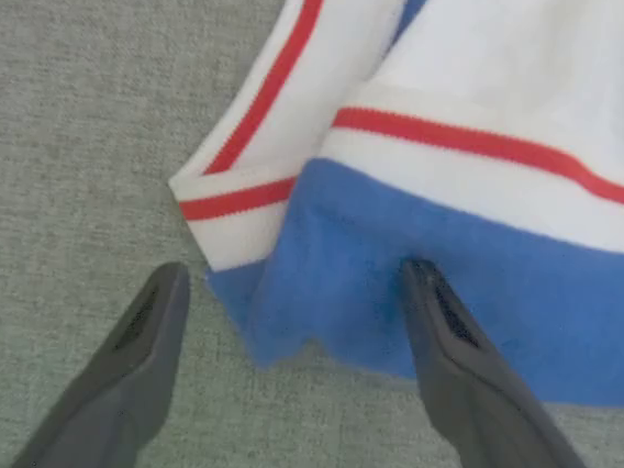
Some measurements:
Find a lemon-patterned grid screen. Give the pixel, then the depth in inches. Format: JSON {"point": null, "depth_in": null}
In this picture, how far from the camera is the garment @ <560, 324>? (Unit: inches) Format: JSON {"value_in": 4.4}
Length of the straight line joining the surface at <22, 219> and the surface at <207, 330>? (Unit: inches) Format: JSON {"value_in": 1.9}
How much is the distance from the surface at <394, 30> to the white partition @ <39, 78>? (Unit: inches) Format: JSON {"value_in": null}
